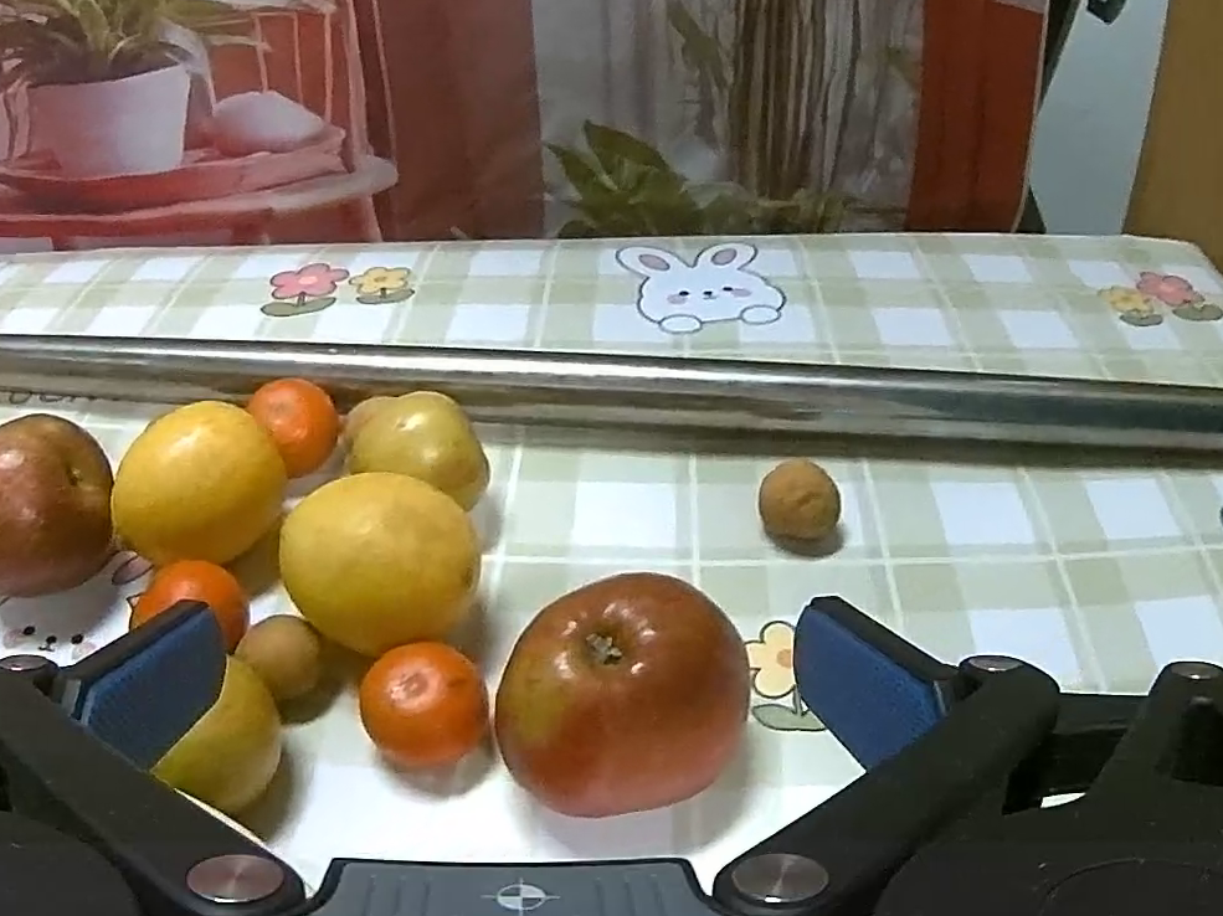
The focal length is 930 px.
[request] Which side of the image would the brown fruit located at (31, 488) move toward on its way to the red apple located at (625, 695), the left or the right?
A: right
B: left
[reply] A
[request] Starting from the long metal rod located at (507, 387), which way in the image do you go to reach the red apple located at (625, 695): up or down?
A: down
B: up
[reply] A
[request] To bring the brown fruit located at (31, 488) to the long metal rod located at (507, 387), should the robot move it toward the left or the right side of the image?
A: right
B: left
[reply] A
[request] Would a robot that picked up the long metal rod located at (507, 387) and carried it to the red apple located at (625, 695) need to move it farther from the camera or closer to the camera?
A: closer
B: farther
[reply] A
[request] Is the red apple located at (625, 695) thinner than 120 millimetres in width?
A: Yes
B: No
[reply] A
